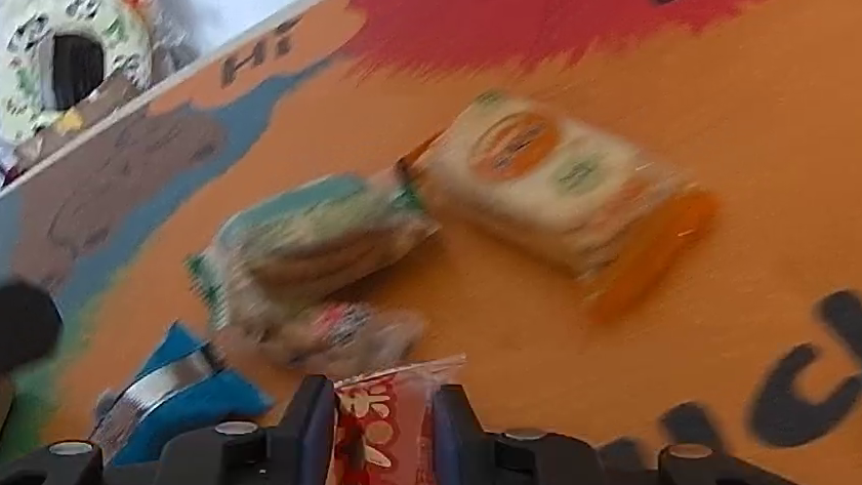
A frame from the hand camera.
Based on the image, is the cracker packet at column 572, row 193 more than 9 cm across? (yes/no)
no
Move the cracker packet, not the camera: which way, horizontally, gets it centred in the image?
left
